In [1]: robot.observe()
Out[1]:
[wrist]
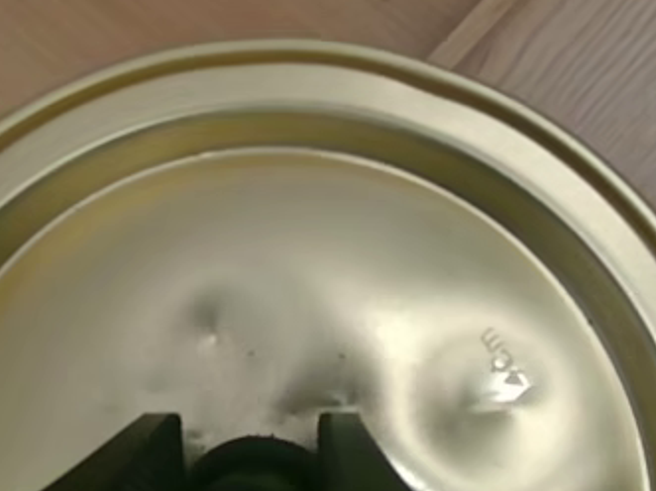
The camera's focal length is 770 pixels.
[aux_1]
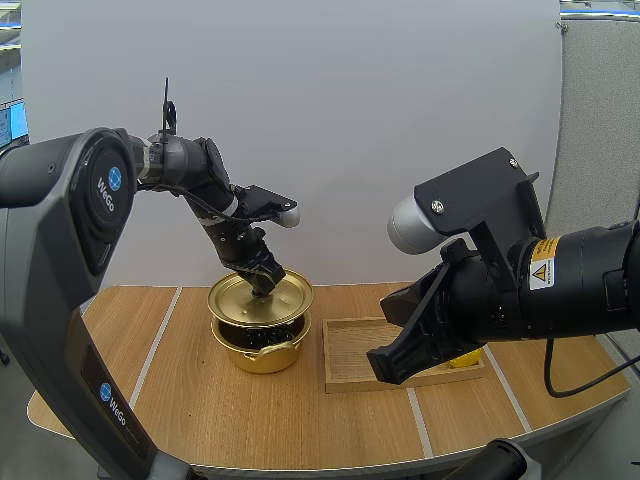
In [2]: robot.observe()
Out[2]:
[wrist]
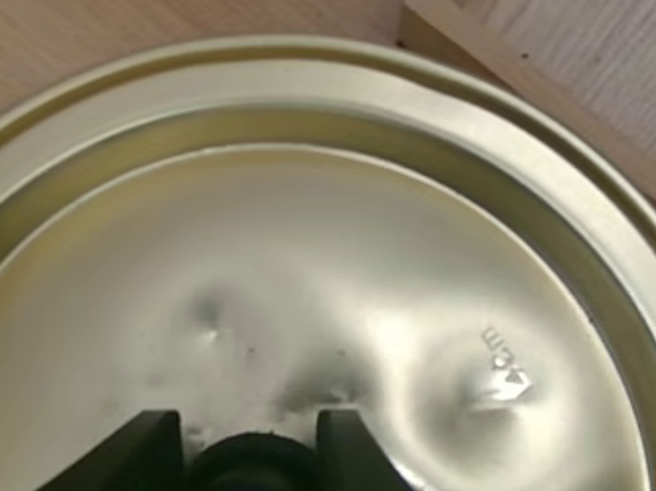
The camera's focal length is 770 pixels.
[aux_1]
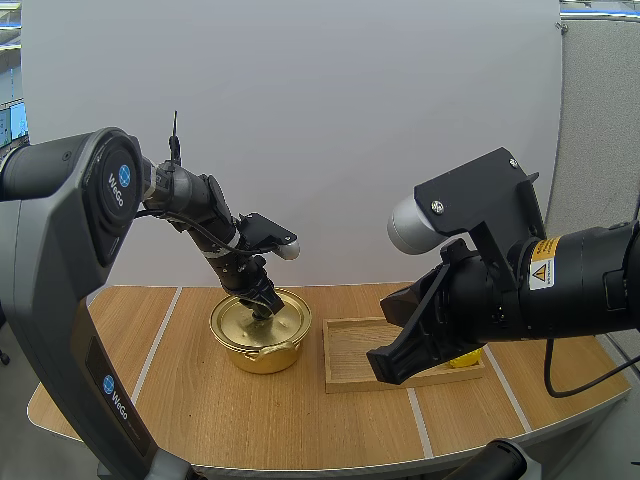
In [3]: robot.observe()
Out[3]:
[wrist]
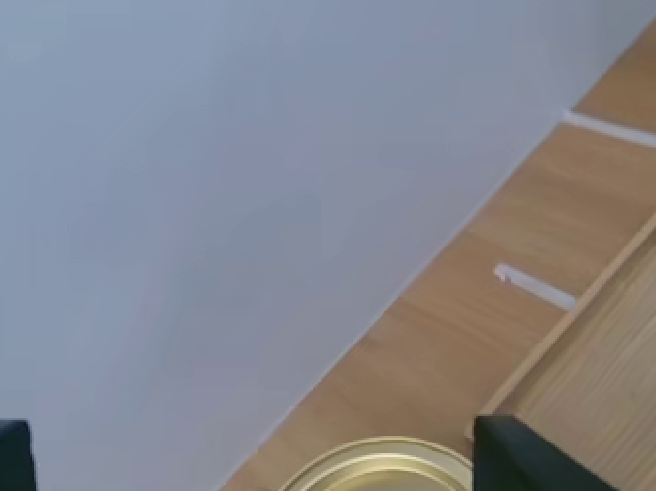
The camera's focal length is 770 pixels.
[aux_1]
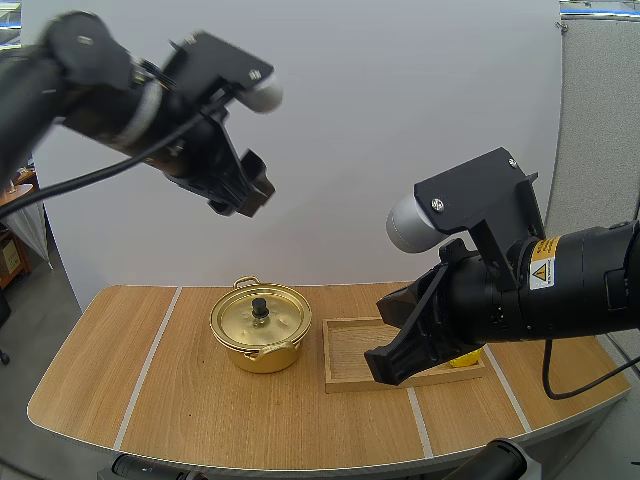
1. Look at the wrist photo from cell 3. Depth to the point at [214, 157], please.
49.7 cm
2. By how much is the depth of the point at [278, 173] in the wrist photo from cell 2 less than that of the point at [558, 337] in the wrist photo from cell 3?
38.3 cm
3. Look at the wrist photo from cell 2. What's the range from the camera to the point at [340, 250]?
14.0 cm
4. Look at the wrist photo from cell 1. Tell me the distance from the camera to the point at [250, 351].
14.5 cm
